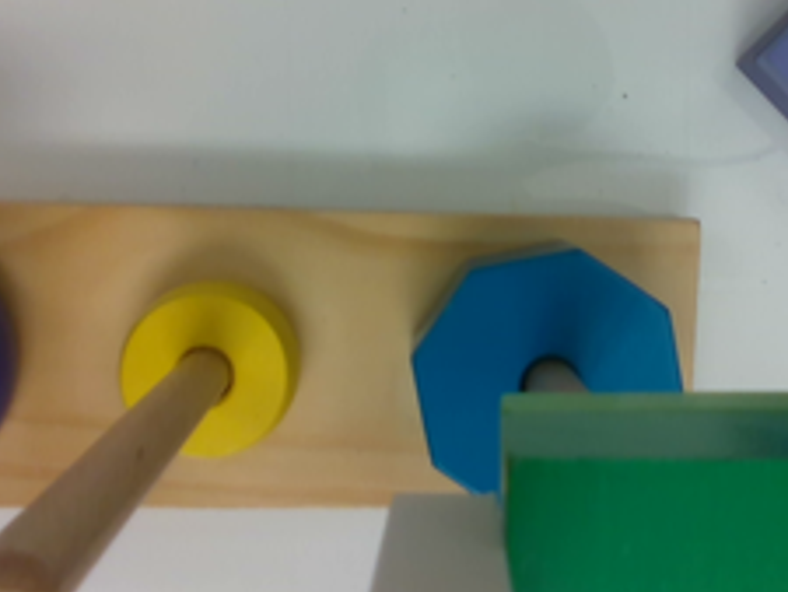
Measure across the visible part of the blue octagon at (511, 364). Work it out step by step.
Actual size ≈ 6.6 cm
Opposite edges: (422, 414), (644, 292)
Size in the image = sqrt((644 - 422)^2 + (414 - 292)^2) = 253 px
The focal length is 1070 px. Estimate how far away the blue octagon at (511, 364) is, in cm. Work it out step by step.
Distance = focal length * actual size / size in the image = 1070 * 6.6 / 253 = 27.9 cm
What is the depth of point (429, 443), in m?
0.282
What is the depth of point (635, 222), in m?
0.312
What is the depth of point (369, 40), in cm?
32.0
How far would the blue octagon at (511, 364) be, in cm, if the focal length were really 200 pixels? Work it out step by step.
Distance = focal length * actual size / size in the image = 200 * 6.6 / 253 = 5.2 cm
